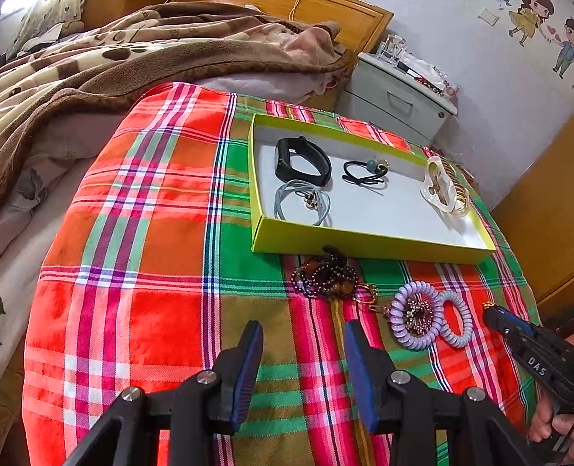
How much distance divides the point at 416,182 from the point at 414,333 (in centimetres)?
23.1

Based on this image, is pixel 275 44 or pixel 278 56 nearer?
pixel 278 56

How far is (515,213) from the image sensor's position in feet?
3.132

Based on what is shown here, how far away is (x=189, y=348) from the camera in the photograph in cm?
12.1

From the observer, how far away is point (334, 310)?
16.4 cm

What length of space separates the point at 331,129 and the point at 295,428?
27.3 cm

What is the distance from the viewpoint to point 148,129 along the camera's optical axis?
225 mm

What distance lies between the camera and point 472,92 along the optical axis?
3.003 ft

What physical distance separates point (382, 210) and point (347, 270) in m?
0.108

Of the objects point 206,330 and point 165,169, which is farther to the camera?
point 165,169

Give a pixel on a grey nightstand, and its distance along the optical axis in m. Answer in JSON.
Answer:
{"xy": [395, 96], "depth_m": 0.775}

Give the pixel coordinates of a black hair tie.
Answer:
[365, 172]

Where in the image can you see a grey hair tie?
(302, 200)

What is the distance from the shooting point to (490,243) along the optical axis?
0.786 ft

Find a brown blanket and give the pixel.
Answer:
[94, 67]

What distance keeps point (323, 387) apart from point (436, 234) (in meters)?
0.214

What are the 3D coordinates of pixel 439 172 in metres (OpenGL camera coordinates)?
(0.193, 0.083, -0.287)

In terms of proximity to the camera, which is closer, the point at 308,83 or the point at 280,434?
the point at 280,434

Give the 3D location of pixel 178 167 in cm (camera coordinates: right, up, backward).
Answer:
(-9.3, 5.7, -20.4)

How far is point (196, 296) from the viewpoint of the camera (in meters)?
0.141

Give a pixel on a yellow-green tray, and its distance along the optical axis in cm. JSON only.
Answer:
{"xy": [365, 246], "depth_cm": 18.5}

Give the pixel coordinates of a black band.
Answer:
(302,164)

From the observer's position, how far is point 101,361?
0.323 ft
